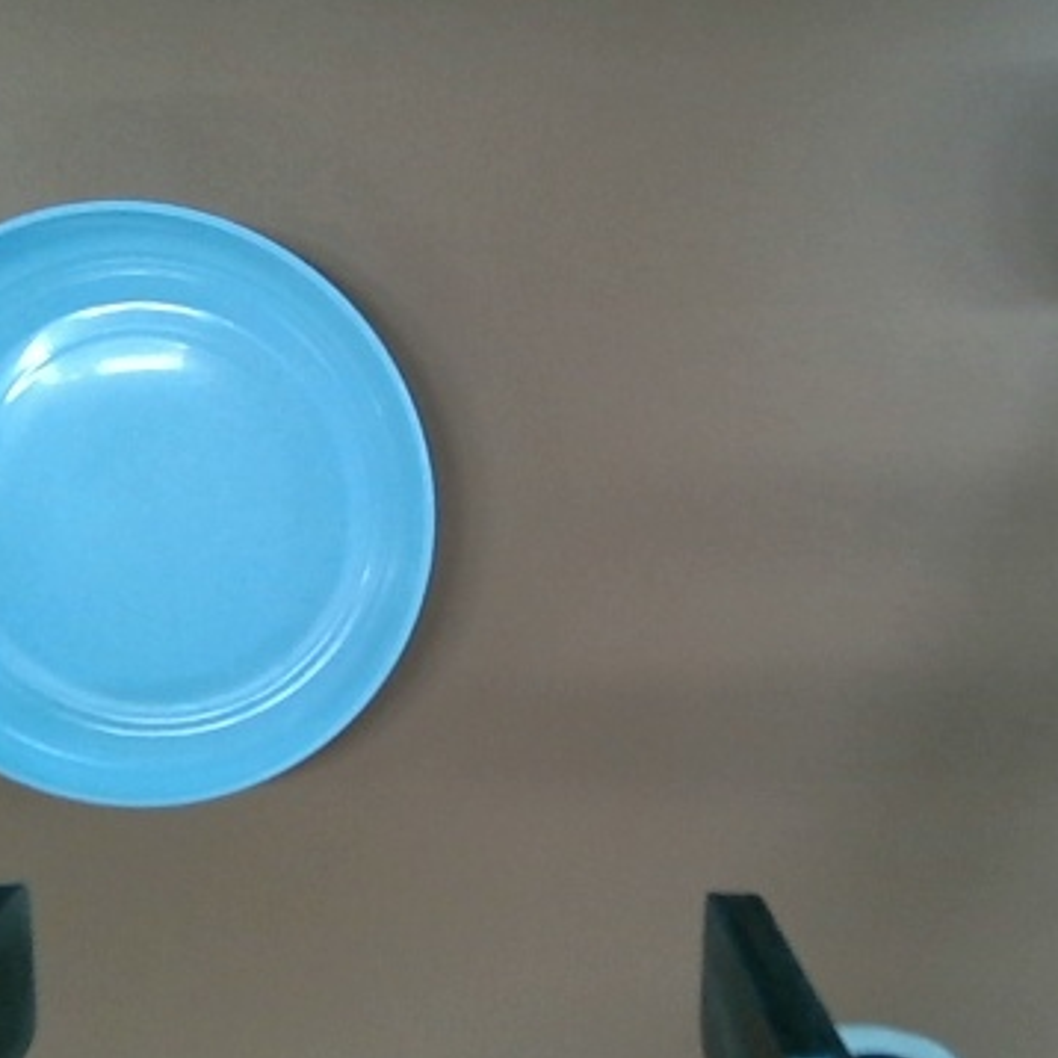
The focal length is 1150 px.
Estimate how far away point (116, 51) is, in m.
0.375
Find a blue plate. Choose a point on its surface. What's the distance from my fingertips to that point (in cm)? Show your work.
Where the fingertips would meet: pixel (378, 920), depth: about 16.4 cm
Blue plate: pixel (128, 477), depth: about 38.9 cm
Forward = object depth - fingertip depth = 38.9 - 16.4 = 22.5 cm
Right of the fingertips: about -10.0 cm
Down from the fingertips: about -6.9 cm
Straight-line distance = sqrt(forward^2 + right^2 + down^2) = sqrt(22.5^2 + (-10.0)^2 + (-6.9)^2) = 25.6 cm
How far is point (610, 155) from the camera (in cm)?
38.0
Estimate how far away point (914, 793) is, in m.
0.411
